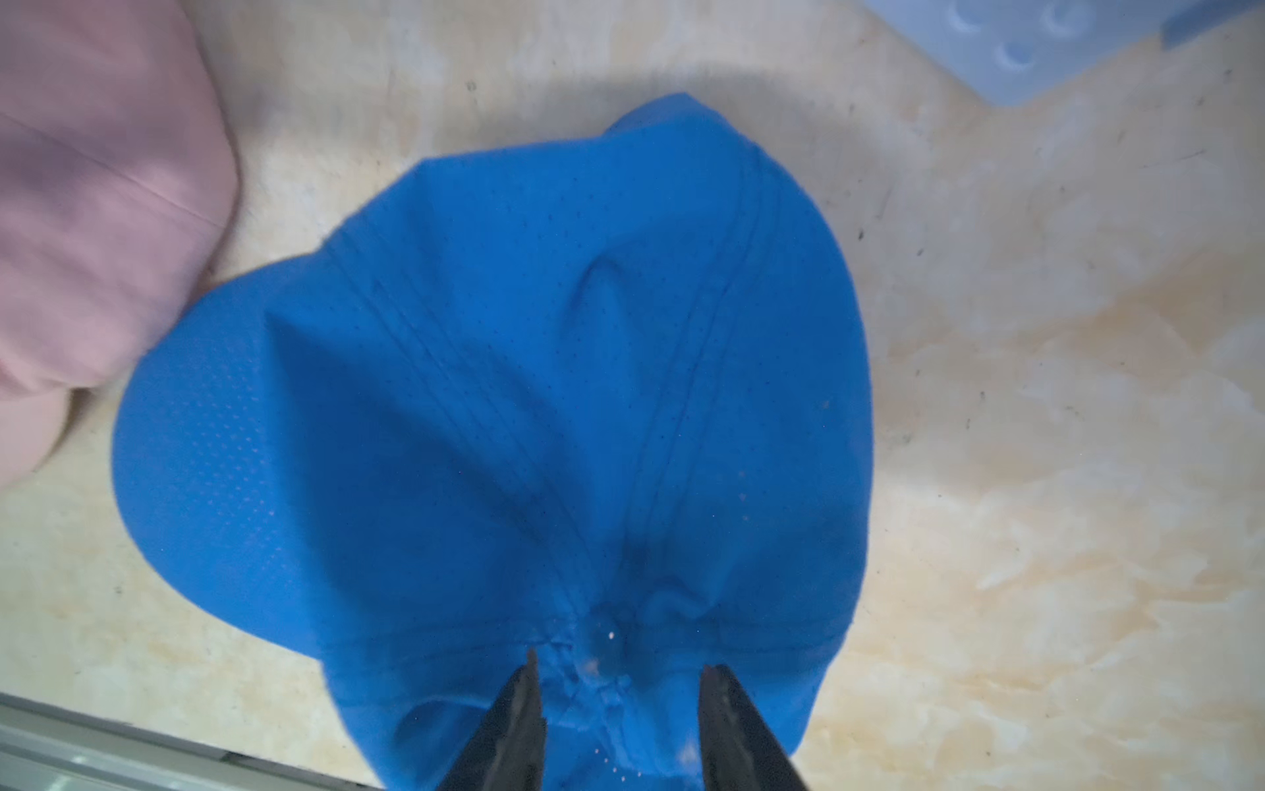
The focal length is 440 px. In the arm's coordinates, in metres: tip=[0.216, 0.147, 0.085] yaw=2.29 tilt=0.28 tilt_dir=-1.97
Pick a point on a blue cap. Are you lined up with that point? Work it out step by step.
Blue cap: pixel (503, 430)
Going straight down, the gripper lands at: (650, 527)
Offset right in the image ≈ -0.030 m
Offset up in the image ≈ 0.046 m
Image right, in the arm's axes = (cos(yaw), sin(yaw)) = (cos(2.29), sin(2.29)) = (-0.659, 0.752)
Image up, in the arm's axes = (-sin(yaw), cos(yaw)) = (-0.752, -0.659)
Move = offset right · image right + offset up · image up = -0.030 · (-0.659, 0.752) + 0.046 · (-0.752, -0.659) = (-0.015, -0.053) m
Target = tip + move = (0.216, 0.147) + (-0.015, -0.053) = (0.201, 0.094) m
Distance to move = √((-0.015)² + (-0.053)²) = 0.055 m
Lined up (within 0.02 m)? 0.055 ≥ 0.02, so no
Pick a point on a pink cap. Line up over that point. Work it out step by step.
Pink cap: pixel (116, 155)
Going straight down, the gripper lands at: (650, 527)
Offset right in the image ≈ -0.144 m
Offset up in the image ≈ 0.110 m
Image right, in the arm's axes = (cos(yaw), sin(yaw)) = (cos(2.29), sin(2.29)) = (-0.659, 0.752)
Image up, in the arm's axes = (-sin(yaw), cos(yaw)) = (-0.752, -0.659)
Move = offset right · image right + offset up · image up = -0.144 · (-0.659, 0.752) + 0.110 · (-0.752, -0.659) = (0.012, -0.181) m
Target = tip + move = (0.216, 0.147) + (0.012, -0.181) = (0.228, -0.034) m
Distance to move = √(0.012² + (-0.181)²) = 0.181 m
Lined up to begin with (within 0.02 m)? 0.181 ≥ 0.02, so no
